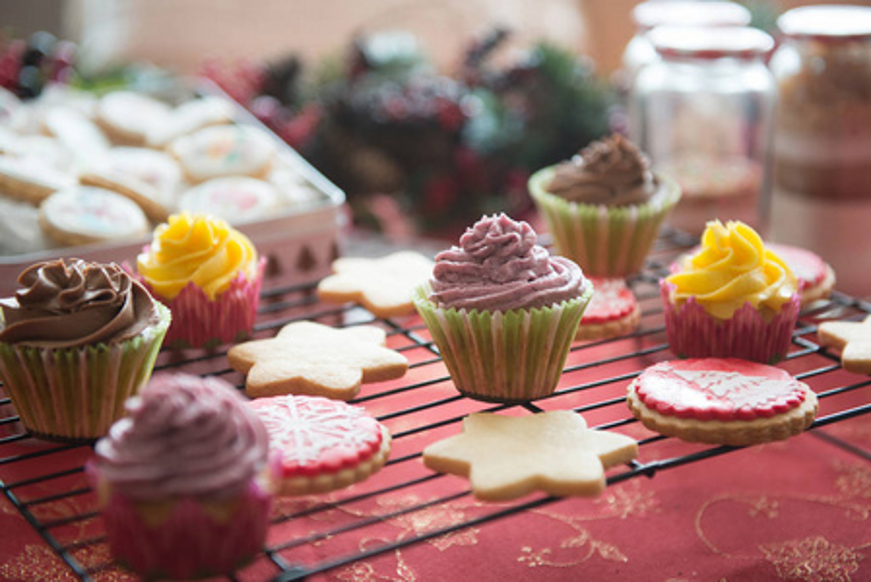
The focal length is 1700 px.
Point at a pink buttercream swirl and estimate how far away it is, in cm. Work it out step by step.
Pixel: (183, 441)
Opposite edges: (97, 454), (264, 429)
Span in pixels = sqrt((264 - 97)^2 + (454 - 429)^2) = 169 px
Real span: about 5.4 cm
Distance = focal length * real span / span in pixels = 1700 * 5.4 / 169 = 54.3 cm
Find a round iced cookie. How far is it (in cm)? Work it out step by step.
Pixel: (722, 402)
Opposite edges: (627, 394), (815, 408)
Span in pixels = sqrt((815 - 627)^2 + (408 - 394)^2) = 189 px
Real span: about 7.1 cm
Distance = focal length * real span / span in pixels = 1700 * 7.1 / 189 = 63.9 cm
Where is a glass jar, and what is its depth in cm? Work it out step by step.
Pixel: (709, 121)
Opposite edges: (697, 28), (722, 220)
Span in pixels = sqrt((722 - 697)^2 + (220 - 28)^2) = 194 px
Real span: about 11.1 cm
Distance = focal length * real span / span in pixels = 1700 * 11.1 / 194 = 97.3 cm
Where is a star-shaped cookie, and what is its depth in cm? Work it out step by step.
Pixel: (530, 454)
Opposite edges: (423, 454), (637, 452)
Span in pixels = sqrt((637 - 423)^2 + (454 - 452)^2) = 214 px
Real span: about 7.6 cm
Distance = focal length * real span / span in pixels = 1700 * 7.6 / 214 = 60.4 cm
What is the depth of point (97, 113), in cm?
93.1
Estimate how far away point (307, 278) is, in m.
0.821
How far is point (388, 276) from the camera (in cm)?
78.8
